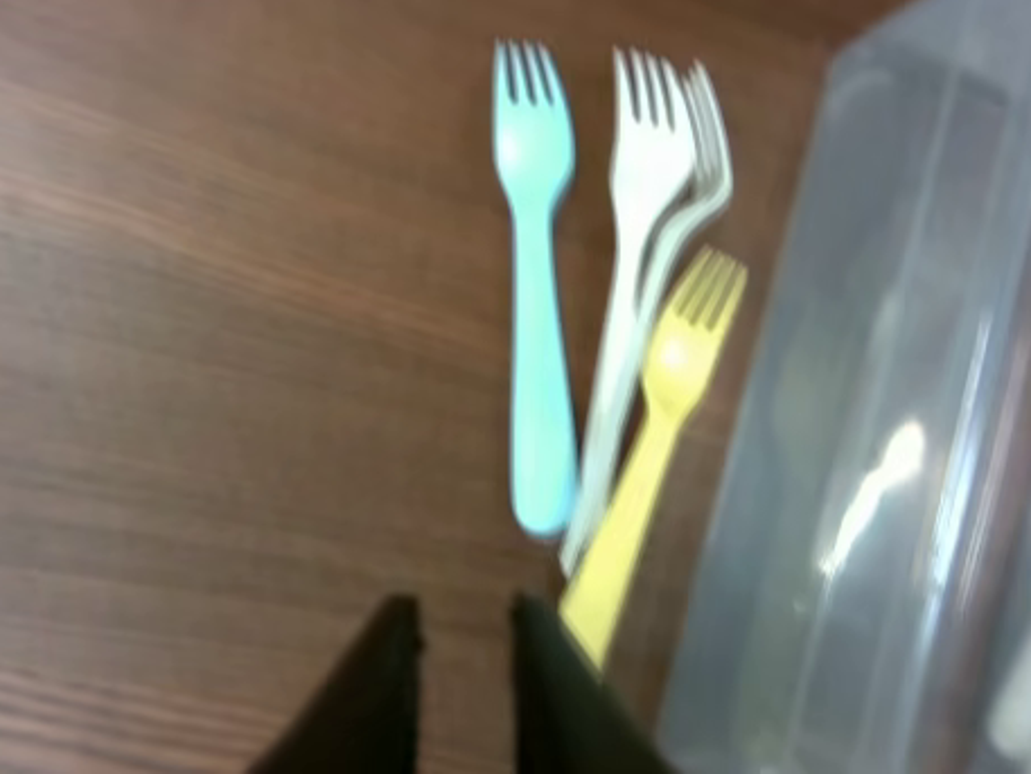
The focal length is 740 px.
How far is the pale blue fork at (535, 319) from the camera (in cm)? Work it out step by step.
Actual size ≈ 16.0 cm
Edges: (533, 43), (537, 535)
Apparent size = √((537 - 533)² + (535 - 43)²) = 492 px
Depth = focal length · actual size / apparent size = 740 · 16.0 / 492 = 24.1 cm
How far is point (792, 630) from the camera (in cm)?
26.2
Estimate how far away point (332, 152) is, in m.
0.226
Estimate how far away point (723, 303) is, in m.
0.254
